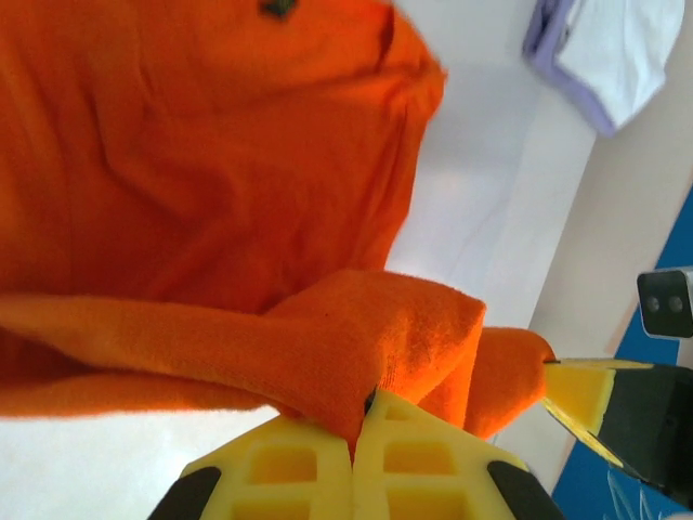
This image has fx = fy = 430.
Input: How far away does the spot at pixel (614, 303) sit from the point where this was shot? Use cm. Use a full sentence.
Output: From the lens, the spot at pixel (614, 303) is about 66.6 cm away.
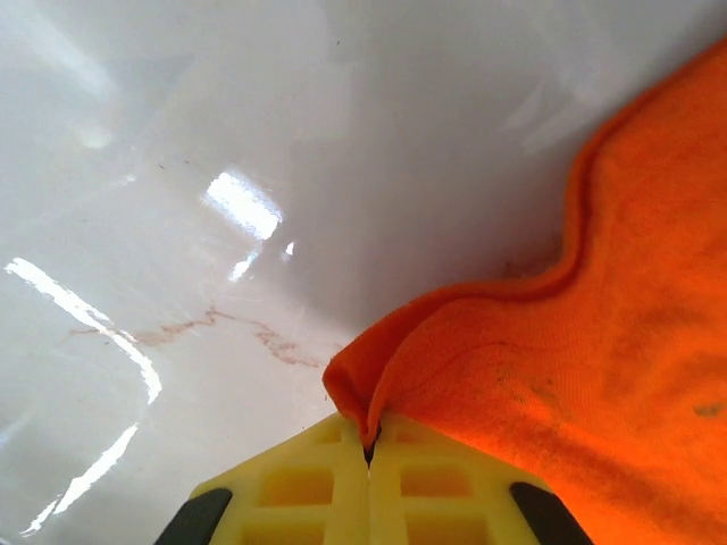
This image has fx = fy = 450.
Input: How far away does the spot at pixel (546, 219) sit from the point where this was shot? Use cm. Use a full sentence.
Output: From the lens, the spot at pixel (546, 219) is about 9.2 cm away.
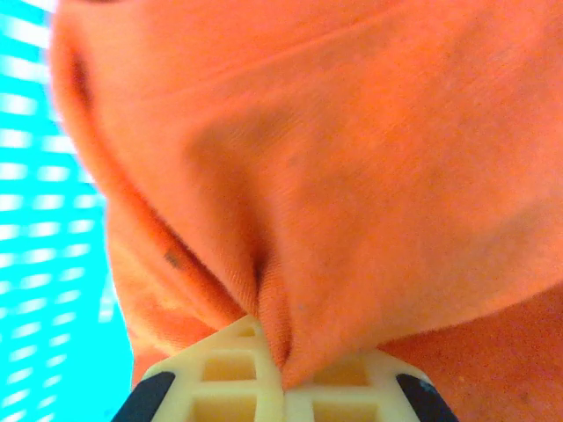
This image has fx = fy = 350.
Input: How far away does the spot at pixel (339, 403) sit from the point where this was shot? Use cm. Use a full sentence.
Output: From the lens, the spot at pixel (339, 403) is about 5.8 cm away.
